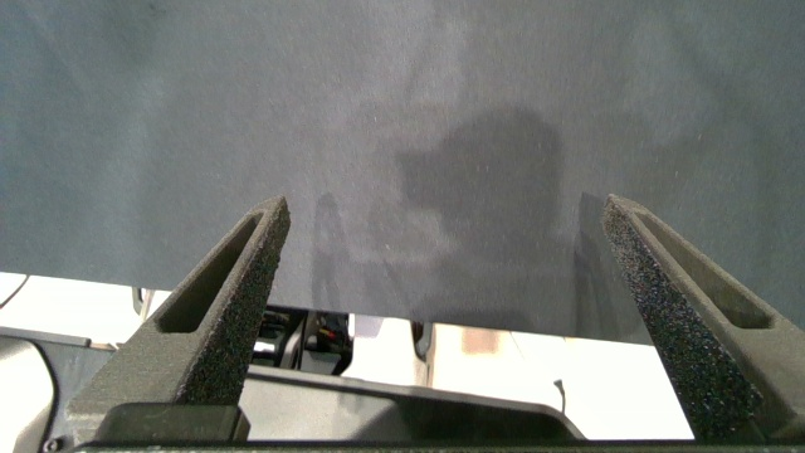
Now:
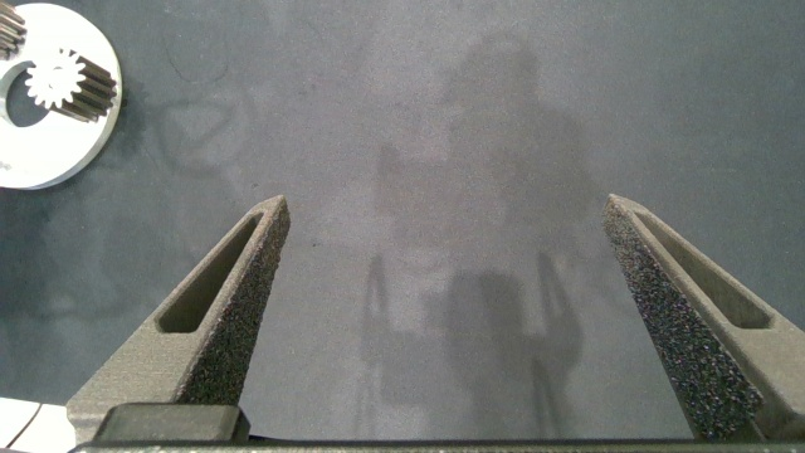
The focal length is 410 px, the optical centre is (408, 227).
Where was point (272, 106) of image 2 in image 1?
out of view
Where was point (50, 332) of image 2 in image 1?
out of view
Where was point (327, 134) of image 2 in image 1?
out of view
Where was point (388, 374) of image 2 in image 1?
[365, 203]
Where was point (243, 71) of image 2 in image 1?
out of view
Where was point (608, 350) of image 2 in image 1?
[723, 154]
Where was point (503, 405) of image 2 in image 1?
[543, 244]
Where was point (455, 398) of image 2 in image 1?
[470, 235]
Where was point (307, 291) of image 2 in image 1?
[230, 79]
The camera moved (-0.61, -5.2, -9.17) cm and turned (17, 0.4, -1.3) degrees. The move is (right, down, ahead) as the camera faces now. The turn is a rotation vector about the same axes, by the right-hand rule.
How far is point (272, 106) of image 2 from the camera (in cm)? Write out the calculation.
Match in image 1: out of view, so can't triangulate
Depth ~ 27.9 cm
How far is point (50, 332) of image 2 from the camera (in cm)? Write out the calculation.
Match in image 1: out of view, so can't triangulate
Depth ~ 28.2 cm
